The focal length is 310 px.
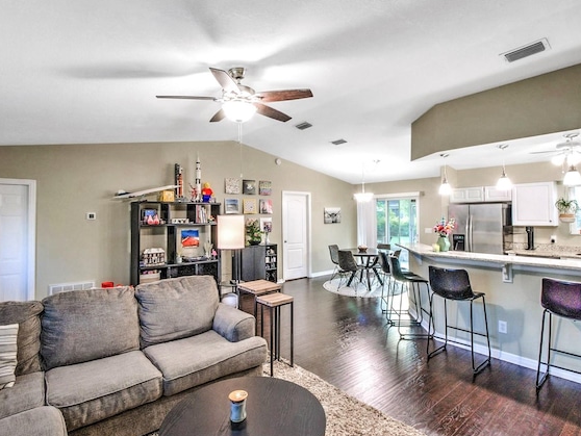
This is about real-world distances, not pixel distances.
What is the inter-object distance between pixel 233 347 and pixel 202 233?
3440 mm

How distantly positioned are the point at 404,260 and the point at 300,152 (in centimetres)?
414

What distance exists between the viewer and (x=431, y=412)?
92.8 inches

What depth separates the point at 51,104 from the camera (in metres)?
2.89

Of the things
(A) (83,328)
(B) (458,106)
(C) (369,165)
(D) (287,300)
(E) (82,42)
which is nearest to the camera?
(E) (82,42)

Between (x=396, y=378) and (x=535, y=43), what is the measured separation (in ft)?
10.0

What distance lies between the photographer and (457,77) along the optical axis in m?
3.05

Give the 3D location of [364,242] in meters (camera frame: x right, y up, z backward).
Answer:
(2.05, -0.67, -8.52)

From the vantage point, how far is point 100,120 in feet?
11.8

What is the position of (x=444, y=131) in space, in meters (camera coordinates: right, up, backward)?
(1.89, 1.06, -3.75)

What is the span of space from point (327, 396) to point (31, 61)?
324 cm

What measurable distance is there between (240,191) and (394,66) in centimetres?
410

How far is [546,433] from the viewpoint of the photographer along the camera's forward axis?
83.7 inches

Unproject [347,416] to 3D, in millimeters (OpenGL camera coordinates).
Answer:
(418, -1451, -2318)

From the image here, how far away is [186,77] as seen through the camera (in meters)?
2.77

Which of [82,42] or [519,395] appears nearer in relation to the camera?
[82,42]

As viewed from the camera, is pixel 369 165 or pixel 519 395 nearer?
pixel 519 395

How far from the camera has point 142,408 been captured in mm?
2090

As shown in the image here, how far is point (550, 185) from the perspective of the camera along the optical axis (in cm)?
502

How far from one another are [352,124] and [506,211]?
3.38 meters

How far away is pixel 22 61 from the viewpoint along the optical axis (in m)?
2.08

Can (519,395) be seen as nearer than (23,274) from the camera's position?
Yes

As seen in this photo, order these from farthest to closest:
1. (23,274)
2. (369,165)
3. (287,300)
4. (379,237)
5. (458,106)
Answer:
(379,237) → (369,165) → (23,274) → (458,106) → (287,300)
